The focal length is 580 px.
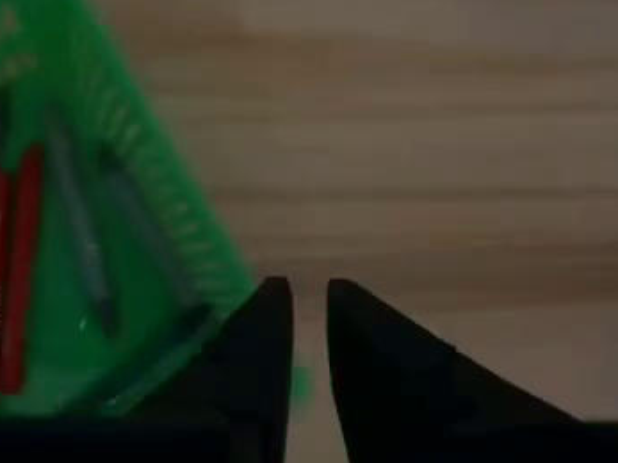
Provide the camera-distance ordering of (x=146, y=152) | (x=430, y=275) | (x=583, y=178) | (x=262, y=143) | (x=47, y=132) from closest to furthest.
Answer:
(x=146, y=152) → (x=47, y=132) → (x=262, y=143) → (x=430, y=275) → (x=583, y=178)

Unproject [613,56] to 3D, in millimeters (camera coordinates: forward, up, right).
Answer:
(288, 86, 147)

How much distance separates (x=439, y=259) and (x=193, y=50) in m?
0.137

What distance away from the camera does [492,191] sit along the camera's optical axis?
0.266 m

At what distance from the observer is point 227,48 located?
0.230m

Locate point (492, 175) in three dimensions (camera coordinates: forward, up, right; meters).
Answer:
(0.266, 0.025, 0.082)

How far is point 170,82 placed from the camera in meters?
0.222

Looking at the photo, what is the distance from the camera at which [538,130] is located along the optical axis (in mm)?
274

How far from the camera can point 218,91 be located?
0.228 metres

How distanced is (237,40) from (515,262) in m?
0.157

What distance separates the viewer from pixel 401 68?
9.97 inches

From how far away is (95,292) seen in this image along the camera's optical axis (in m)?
0.206

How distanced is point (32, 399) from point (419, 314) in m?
0.158

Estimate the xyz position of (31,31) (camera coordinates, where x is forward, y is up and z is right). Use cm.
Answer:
(17.8, 6.5, -9.1)

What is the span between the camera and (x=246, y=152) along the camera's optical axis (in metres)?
0.232

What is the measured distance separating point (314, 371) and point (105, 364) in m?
0.083

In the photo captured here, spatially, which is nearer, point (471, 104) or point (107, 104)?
point (107, 104)

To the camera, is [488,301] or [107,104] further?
[488,301]

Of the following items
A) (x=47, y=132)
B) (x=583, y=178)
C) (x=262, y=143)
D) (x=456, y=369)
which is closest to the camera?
(x=456, y=369)

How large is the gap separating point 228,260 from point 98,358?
0.076m

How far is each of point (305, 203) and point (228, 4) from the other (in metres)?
0.087

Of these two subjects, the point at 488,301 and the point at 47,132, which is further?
the point at 488,301

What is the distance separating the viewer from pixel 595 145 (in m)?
0.284
